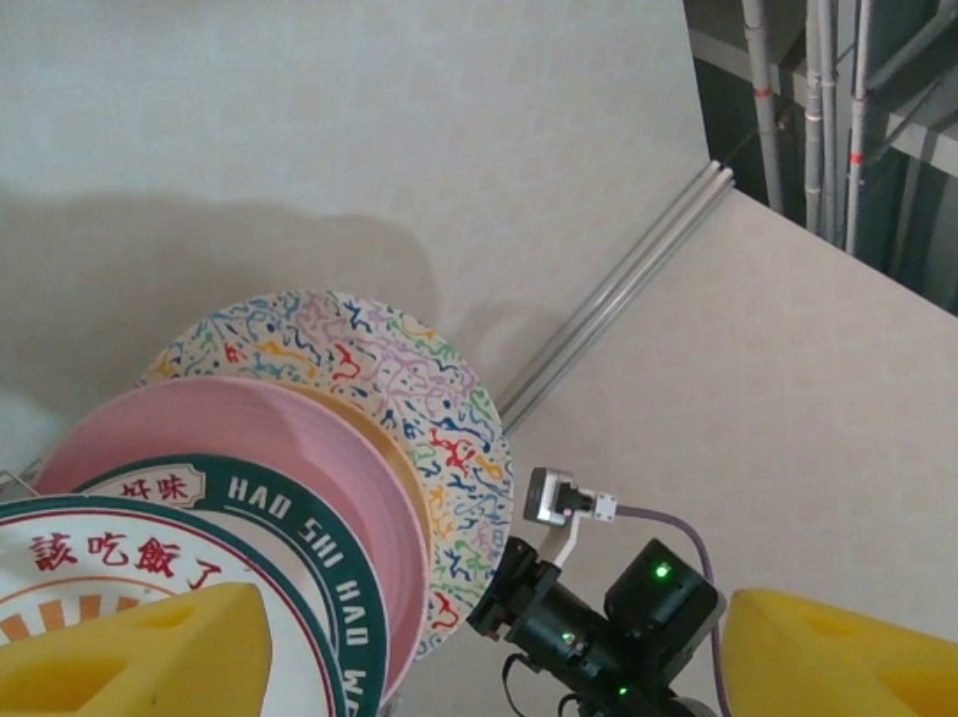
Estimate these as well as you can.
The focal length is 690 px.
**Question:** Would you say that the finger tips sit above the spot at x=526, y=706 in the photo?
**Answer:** Yes.

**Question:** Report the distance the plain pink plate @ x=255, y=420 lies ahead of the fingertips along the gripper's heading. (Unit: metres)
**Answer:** The plain pink plate @ x=255, y=420: 0.218 m.

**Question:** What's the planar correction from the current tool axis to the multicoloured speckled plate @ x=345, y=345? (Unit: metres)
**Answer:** Shift 0.099 m to the left and 0.110 m down.

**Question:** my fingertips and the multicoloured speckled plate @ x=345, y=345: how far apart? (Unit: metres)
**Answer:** approx 0.365 m

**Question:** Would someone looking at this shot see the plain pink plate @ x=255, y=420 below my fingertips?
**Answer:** No.

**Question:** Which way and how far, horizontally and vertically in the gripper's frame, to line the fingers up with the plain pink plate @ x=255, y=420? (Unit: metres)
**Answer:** In the gripper frame, pointing the fingers straight at the plain pink plate @ x=255, y=420 calls for a shift of 0.119 m to the left and 0.098 m down.

